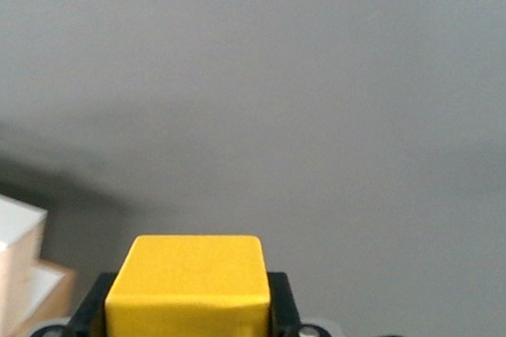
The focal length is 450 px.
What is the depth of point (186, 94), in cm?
54.5
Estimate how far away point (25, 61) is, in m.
0.564
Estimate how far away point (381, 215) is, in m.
0.559
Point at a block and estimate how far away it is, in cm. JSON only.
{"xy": [188, 306], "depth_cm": 12.7}
